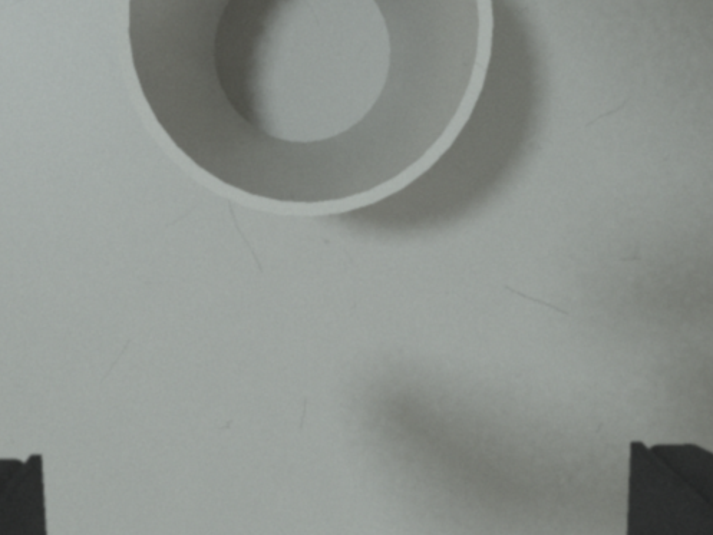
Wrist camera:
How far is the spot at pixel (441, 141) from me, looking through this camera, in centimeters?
Approx. 22.7 centimeters
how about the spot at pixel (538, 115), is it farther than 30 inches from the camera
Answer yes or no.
No
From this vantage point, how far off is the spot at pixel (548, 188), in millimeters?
Approx. 312 millimeters
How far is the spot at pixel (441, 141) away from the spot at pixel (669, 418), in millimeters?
Approx. 147 millimeters
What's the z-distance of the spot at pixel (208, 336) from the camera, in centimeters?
Approx. 31.2 centimeters
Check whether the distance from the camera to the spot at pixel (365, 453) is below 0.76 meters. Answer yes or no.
Yes
